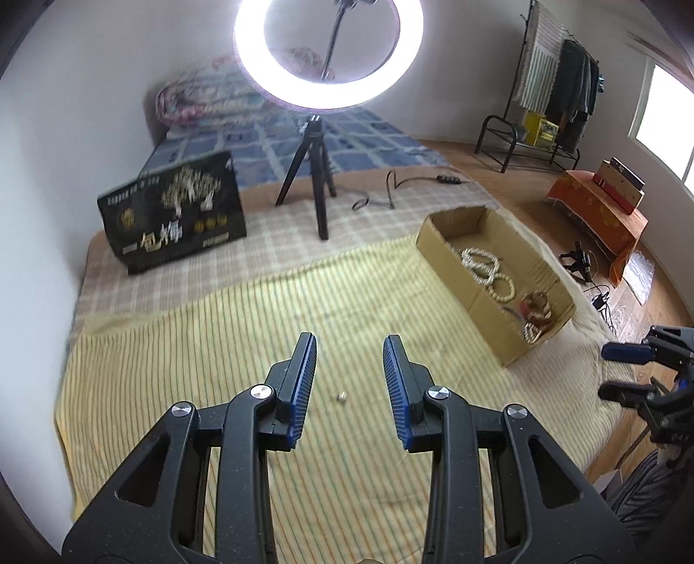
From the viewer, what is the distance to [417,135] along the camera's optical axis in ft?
5.960

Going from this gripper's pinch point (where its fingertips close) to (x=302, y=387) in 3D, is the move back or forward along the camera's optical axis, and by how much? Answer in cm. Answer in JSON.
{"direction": "back", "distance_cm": 4.4}

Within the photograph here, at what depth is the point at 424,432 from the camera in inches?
2.51

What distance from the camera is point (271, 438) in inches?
2.57

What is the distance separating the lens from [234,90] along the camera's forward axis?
2.584 feet

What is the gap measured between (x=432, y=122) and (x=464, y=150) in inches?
13.53

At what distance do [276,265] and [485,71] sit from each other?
2.298m

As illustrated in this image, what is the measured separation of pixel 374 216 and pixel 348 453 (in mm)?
400

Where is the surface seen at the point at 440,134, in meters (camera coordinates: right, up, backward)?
(0.745, 1.129, -1.869)

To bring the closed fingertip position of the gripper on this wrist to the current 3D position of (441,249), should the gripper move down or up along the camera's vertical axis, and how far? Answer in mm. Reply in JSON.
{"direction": "up", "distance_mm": 70}

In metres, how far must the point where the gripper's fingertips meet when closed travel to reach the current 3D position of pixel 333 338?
0.194

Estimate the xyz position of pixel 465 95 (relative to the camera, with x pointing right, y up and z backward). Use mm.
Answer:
(931, 1421, -1627)

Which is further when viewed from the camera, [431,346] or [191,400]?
[431,346]

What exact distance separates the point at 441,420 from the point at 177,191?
420mm

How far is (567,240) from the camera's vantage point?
1.160 m

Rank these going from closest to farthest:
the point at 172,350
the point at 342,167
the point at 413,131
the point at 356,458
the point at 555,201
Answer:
the point at 356,458 → the point at 172,350 → the point at 342,167 → the point at 555,201 → the point at 413,131

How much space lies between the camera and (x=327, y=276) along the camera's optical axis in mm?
383

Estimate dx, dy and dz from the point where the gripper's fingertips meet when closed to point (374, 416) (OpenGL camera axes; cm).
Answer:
(2.8, -11.8, -12.7)

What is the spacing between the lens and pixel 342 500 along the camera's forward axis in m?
0.194

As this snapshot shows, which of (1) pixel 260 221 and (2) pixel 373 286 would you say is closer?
(2) pixel 373 286

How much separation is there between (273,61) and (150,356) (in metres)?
0.410

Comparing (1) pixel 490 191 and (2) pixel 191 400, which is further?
(1) pixel 490 191

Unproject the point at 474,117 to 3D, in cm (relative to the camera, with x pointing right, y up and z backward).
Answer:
(107.6, 133.1, -181.2)

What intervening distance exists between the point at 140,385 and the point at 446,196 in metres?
0.679

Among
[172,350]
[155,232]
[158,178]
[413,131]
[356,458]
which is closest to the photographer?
[356,458]

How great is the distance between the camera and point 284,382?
0.084 meters

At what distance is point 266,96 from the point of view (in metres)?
0.304
